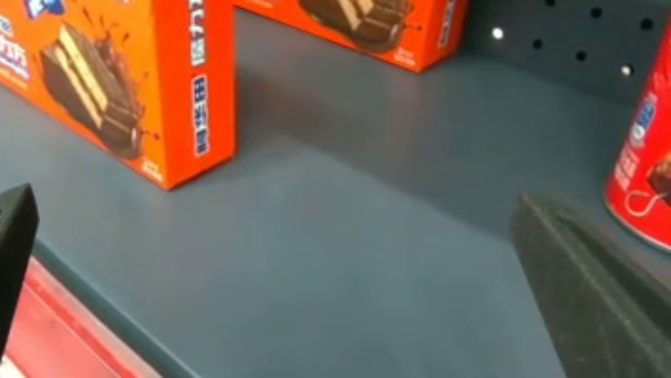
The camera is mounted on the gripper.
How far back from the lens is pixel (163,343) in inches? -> 8.3
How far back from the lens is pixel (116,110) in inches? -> 10.7
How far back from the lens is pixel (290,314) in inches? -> 9.1
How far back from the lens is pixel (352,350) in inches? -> 8.8
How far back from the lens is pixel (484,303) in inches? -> 9.8
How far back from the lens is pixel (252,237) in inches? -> 10.3
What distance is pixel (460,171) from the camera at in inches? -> 12.6
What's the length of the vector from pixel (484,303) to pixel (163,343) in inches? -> 4.9
